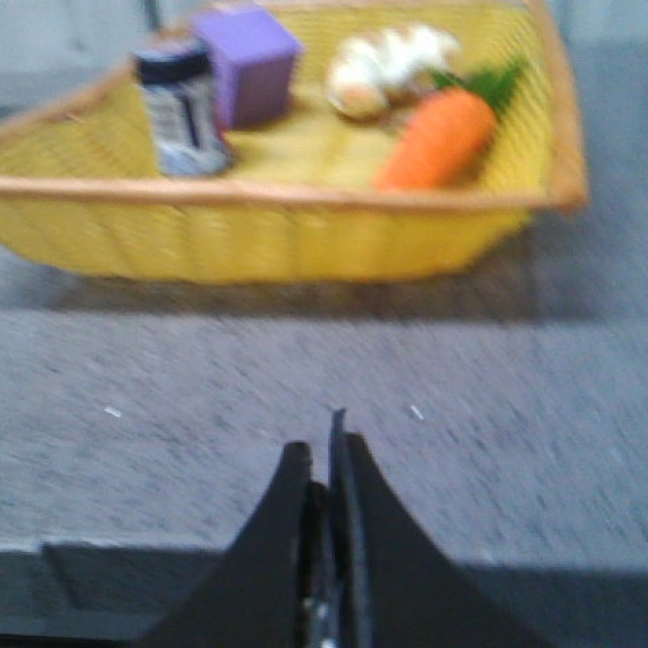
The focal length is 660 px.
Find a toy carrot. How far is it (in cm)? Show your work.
Pixel: (450, 128)
Edges: (418, 106), (485, 146)
Apparent size = √((485 − 418)² + (146 − 106)²) = 78 px
True size ≈ 4.3 cm
Distance from the camera = focal length × true size ÷ apparent size = 660 × 4.3 ÷ 78 = 36.4 cm
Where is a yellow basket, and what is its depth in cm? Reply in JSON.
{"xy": [61, 181], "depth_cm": 27.0}
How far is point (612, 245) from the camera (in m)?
0.33
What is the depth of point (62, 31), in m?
0.75
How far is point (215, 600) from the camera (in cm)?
7.0
